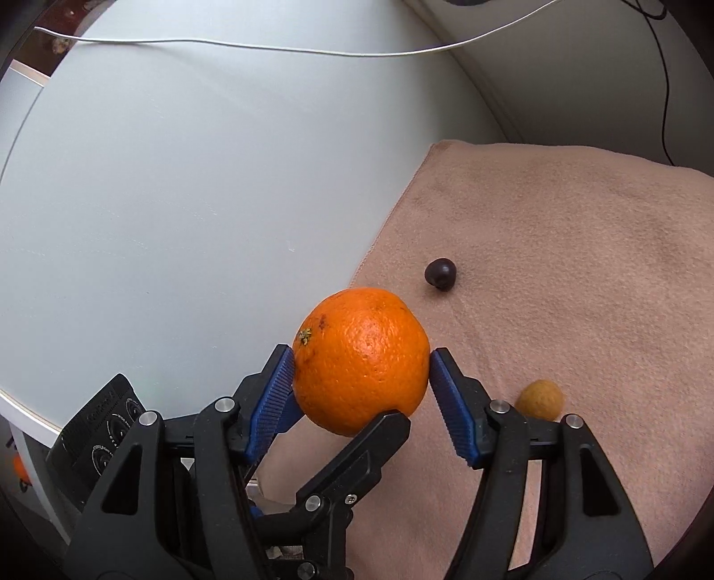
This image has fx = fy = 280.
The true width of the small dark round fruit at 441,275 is 2.3 cm.
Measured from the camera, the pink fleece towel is 12.5 cm away.
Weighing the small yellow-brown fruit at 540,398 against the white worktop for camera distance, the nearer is the small yellow-brown fruit.
